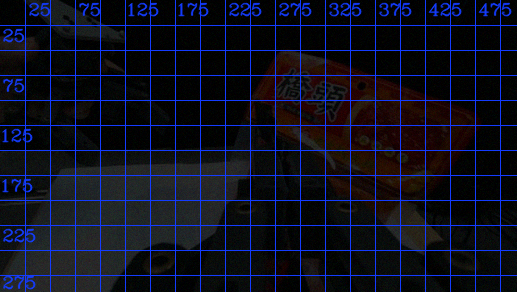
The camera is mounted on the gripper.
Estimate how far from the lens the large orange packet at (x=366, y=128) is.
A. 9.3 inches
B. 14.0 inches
A
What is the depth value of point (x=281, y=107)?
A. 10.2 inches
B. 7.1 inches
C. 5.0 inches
A
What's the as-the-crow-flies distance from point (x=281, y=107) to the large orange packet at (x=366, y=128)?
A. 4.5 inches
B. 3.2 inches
B
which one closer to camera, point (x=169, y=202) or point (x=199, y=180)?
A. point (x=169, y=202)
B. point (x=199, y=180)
A
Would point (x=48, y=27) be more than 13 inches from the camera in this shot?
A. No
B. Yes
A
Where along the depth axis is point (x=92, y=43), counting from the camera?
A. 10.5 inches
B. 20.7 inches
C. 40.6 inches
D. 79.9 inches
A
